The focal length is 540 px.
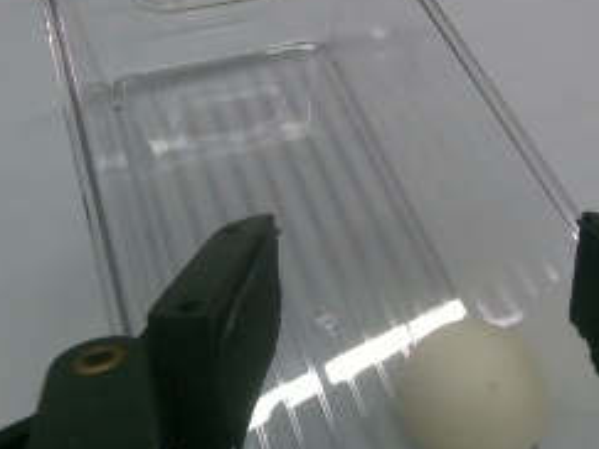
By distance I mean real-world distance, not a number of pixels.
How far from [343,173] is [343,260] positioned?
1.44 inches

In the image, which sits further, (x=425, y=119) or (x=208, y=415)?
(x=425, y=119)

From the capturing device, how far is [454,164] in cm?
21.3

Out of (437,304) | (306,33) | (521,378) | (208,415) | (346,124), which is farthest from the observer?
(306,33)

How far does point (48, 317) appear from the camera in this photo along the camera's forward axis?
0.593 ft

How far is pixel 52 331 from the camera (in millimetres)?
179

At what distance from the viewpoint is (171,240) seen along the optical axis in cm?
19.4

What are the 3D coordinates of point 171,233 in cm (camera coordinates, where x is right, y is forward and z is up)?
(-4.4, 19.5, -0.3)

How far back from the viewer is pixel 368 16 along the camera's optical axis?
0.253m

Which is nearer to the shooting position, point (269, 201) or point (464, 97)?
point (269, 201)

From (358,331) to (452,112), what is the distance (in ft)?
0.354

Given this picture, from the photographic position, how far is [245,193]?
8.00 inches

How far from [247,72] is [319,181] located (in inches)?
2.41

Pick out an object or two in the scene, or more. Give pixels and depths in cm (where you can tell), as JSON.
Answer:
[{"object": "ball", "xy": [469, 395]}, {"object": "bin", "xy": [102, 171], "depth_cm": 20.7}]

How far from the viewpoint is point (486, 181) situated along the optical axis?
209mm

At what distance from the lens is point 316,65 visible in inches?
9.22

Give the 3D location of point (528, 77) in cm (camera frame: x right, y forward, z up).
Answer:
(10.7, 23.8, 6.9)

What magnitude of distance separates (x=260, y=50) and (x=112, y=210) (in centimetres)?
9.4
